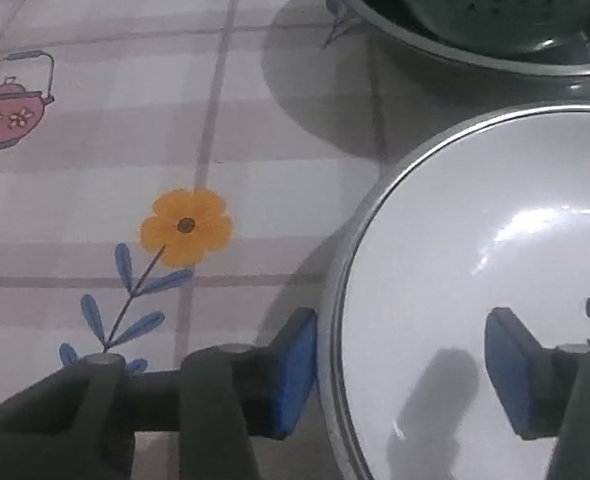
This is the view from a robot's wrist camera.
Input: Compare the depth of the shallow metal plate @ (561,112) and pixel (81,157). Which is farther? Reply in plain English.
Output: Pixel (81,157) is farther.
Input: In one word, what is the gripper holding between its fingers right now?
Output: Nothing
Input: Which is further into the scene, pixel (24,159) or pixel (10,307)? Reply in plain English.
Output: Pixel (24,159), I'd say.
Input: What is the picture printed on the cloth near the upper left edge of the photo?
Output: a teapot or kettle
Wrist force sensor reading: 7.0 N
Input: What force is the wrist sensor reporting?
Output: 7.0 N
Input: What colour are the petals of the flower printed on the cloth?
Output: The petals are yellow-orange.
Input: From where this photo was taken, how far away is pixel (96,330)? Answer in inches. Reply in plain English.
Output: The camera is 8.1 inches from pixel (96,330).
